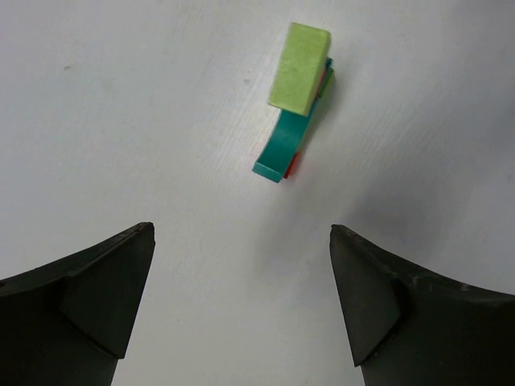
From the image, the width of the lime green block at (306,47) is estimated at 2.7 cm.
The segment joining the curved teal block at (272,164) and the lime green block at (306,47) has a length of 9.7 cm.
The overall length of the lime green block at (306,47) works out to 5.1 cm.
